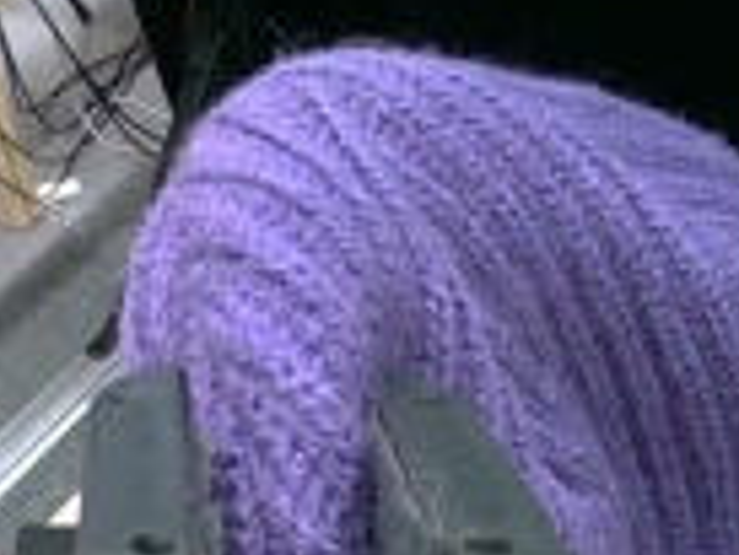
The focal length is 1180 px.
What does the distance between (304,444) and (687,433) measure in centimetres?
6.7

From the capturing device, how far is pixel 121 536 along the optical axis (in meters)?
0.076

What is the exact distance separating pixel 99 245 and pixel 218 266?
1555 mm

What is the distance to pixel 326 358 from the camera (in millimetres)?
101

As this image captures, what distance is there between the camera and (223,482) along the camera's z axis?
0.309ft

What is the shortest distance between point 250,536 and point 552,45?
1.523 meters

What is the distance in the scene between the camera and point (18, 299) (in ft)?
5.087

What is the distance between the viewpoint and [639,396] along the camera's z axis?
0.141m

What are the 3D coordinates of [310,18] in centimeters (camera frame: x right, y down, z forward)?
(-8.7, -34.5, 162.8)

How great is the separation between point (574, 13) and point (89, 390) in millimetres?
744

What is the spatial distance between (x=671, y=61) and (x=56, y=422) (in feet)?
2.771

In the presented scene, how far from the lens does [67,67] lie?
78.07 inches

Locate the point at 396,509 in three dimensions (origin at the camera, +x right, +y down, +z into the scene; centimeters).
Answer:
(0.2, 1.7, 8.9)

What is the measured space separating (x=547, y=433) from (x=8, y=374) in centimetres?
139.9

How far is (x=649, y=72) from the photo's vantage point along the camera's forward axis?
1.519 m

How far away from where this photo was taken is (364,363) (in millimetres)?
104

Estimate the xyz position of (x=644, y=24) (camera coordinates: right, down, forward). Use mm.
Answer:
(308, -290, 1481)

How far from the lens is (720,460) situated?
0.499 ft
